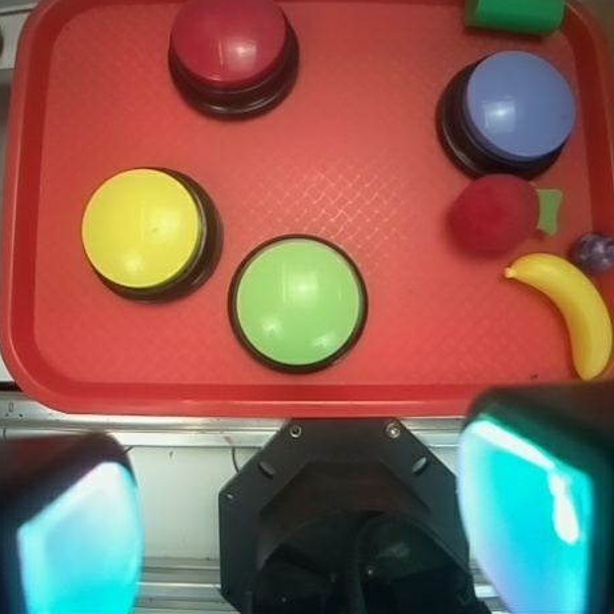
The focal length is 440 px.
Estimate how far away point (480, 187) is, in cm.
26.0
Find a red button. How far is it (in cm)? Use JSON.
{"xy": [229, 36], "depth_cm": 25.6}
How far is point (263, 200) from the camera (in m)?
0.29
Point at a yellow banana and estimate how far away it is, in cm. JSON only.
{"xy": [574, 312], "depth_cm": 27.6}
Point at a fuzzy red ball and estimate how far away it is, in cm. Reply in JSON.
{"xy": [494, 212], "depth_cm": 25.5}
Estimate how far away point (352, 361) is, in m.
0.28
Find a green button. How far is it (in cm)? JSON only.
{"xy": [299, 301], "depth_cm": 25.2}
